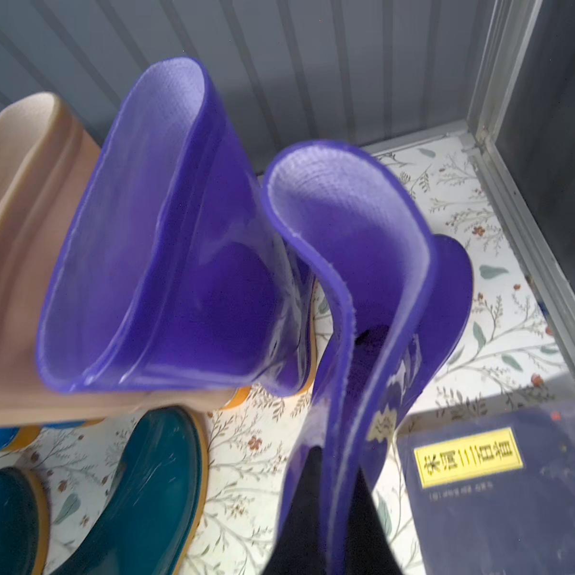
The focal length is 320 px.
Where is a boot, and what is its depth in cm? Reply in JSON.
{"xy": [179, 304], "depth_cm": 14.1}
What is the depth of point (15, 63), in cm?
34.3
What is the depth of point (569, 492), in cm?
27.8
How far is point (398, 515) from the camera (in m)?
0.30
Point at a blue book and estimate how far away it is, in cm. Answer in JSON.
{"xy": [524, 501], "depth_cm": 28.1}
